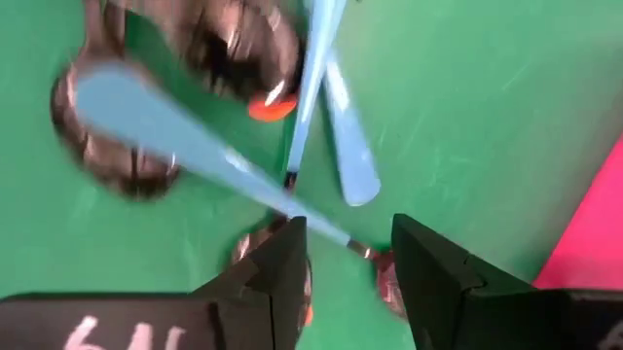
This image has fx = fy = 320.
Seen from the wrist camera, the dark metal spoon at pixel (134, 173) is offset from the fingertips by 3 in left.
